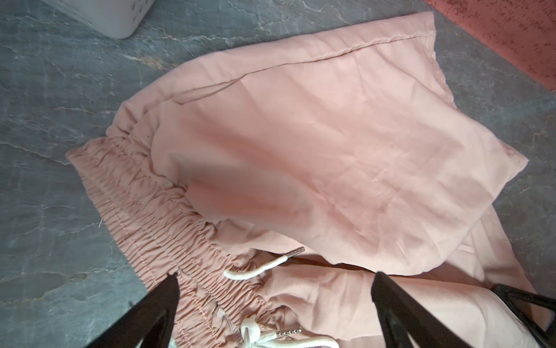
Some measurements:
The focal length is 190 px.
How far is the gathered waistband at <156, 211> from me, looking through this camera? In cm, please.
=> 15.5 centimeters, roughly.
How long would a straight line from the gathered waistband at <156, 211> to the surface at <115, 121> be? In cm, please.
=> 8.0 centimeters
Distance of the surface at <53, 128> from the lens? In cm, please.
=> About 15.9 centimeters from the camera.
